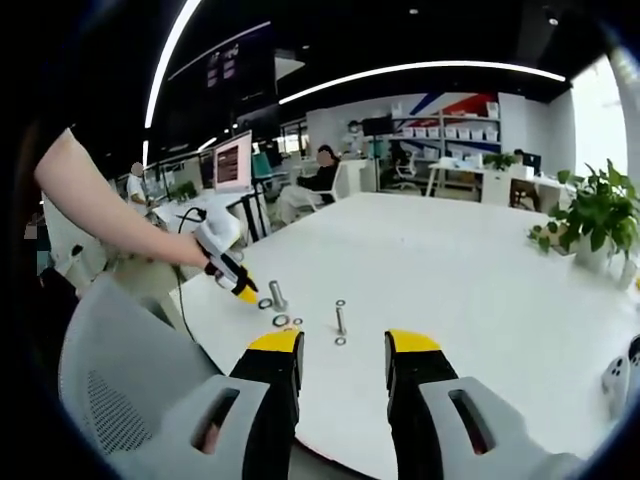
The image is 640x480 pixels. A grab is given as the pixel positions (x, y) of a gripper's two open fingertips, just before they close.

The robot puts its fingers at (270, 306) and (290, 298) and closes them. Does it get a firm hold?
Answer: No

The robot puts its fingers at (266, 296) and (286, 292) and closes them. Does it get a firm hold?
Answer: Yes

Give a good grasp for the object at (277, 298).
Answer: [[267, 300], [286, 288]]

